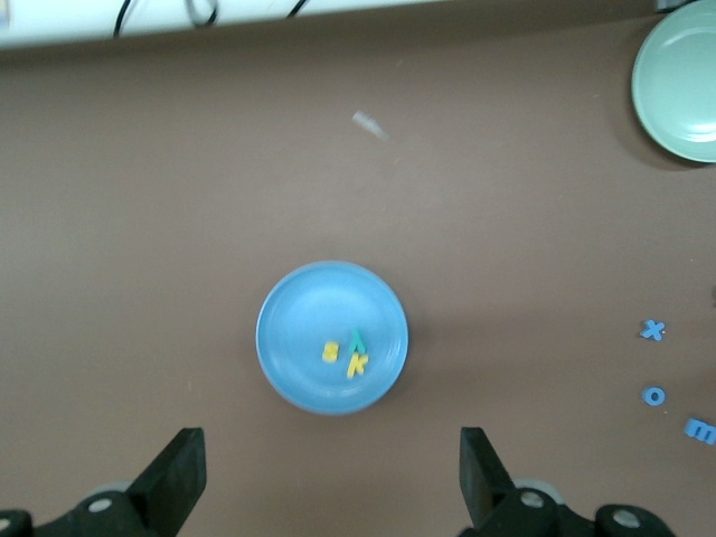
The surface at (252, 416) lies at a distance from the surface at (670, 54) of about twenty-eight inches.
In this image, the depth of the surface at (444, 212) is roughly twenty-three inches.
As far as I can tell, the surface at (576, 281) is twenty-two inches from the camera.
Between the surface at (40, 501) and the surface at (695, 122), the distance is forty inches.
The depth at the surface at (670, 54) is twenty-two inches.
